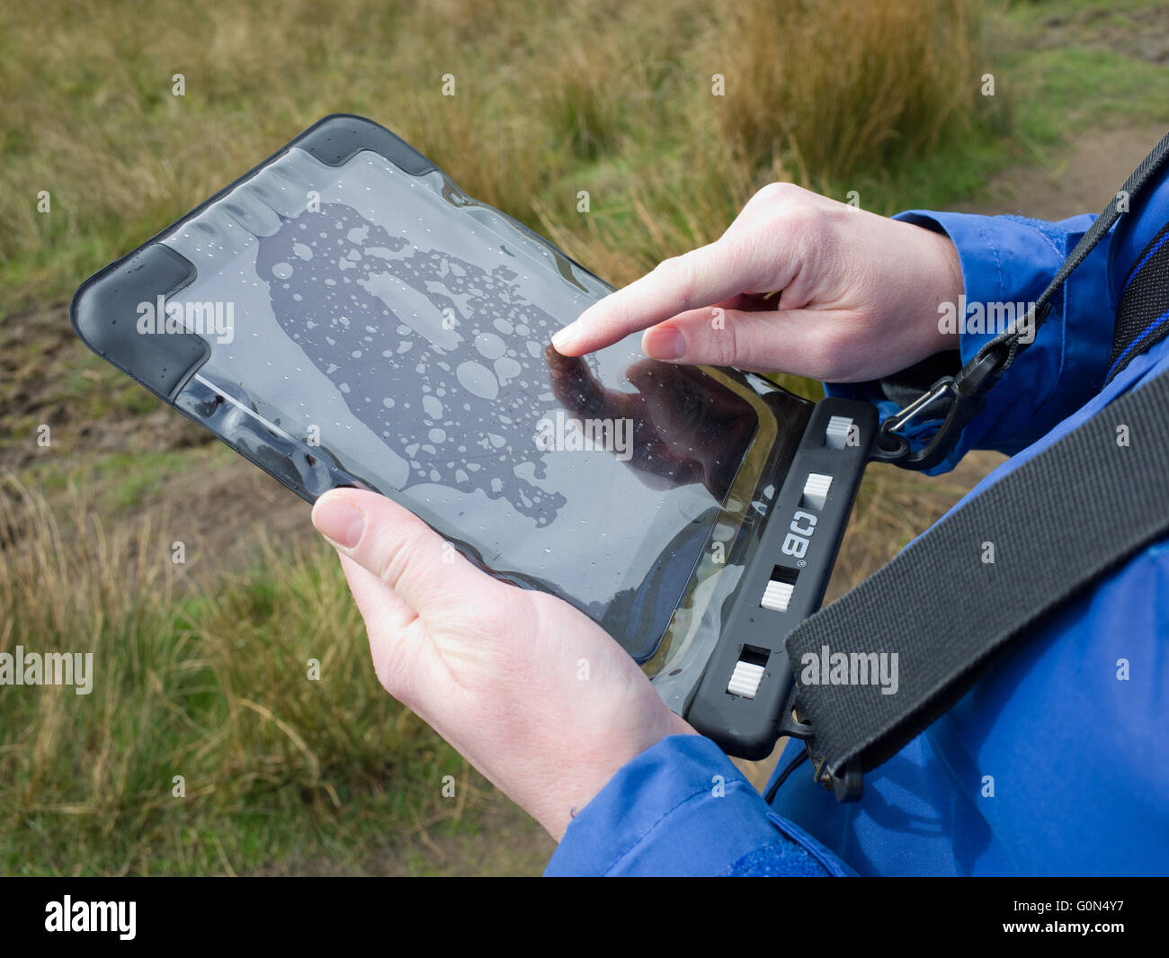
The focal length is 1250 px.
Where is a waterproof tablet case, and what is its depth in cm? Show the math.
Location: (486, 408)
Endpoints: (171, 227), (819, 595)
Span in the image = √((819 - 171)² + (595 - 227)²) = 745 px
Real span ≈ 26.0 cm
Depth = focal length × real span / span in the image = 1250 × 26.0 / 745 = 43.6 cm
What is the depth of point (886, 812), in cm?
38.3
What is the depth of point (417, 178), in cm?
48.8
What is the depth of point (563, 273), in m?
0.49
